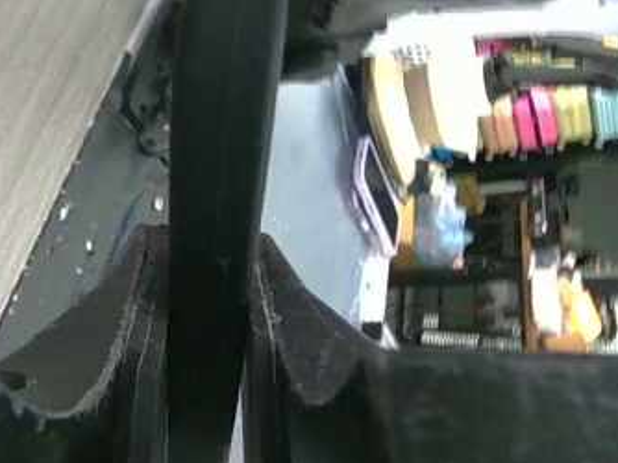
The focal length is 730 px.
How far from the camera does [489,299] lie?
4.02 metres

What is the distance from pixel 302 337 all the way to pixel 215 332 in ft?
0.06

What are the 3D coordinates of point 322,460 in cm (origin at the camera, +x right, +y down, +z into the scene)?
(0.1, 1.5, 5.1)

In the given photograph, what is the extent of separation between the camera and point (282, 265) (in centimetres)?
11.7

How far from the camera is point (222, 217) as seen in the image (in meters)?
0.09

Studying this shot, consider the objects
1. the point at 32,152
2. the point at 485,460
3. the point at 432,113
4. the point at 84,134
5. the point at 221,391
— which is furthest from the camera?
the point at 432,113

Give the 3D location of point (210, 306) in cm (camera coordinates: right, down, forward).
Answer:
(-1.4, 1.0, 10.0)

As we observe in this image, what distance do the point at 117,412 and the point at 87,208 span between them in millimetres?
379

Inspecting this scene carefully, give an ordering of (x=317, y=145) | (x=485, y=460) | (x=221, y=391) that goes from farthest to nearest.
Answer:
1. (x=317, y=145)
2. (x=221, y=391)
3. (x=485, y=460)

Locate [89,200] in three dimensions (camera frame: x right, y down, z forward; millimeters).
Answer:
(-131, -18, 423)

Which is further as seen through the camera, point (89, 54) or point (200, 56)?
point (89, 54)

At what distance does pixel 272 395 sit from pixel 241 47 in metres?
0.04

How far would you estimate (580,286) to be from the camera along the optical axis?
9.830 ft

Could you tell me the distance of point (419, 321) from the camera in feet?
13.56

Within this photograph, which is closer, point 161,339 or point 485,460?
point 485,460

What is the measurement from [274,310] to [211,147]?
0.02 meters

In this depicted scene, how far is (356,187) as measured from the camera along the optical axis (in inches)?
34.10

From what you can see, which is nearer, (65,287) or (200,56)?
(200,56)

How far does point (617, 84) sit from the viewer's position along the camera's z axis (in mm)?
1435

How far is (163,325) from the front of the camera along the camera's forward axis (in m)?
0.10

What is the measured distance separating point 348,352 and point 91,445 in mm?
41

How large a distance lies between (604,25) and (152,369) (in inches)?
19.17

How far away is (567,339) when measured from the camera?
2863mm
